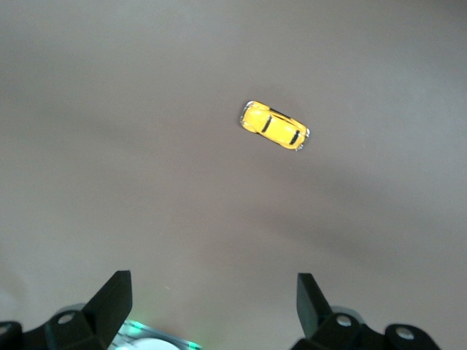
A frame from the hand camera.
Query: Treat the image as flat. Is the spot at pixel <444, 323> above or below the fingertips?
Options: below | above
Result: below
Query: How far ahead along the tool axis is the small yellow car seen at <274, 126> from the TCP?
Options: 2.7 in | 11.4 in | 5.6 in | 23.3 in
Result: 11.4 in
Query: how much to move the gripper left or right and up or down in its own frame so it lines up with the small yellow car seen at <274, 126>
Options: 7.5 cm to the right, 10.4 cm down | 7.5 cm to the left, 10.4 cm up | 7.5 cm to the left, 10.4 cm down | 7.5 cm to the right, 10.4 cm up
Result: 7.5 cm to the right, 10.4 cm up
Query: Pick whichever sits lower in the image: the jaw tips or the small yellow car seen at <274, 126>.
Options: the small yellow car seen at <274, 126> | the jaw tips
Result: the jaw tips
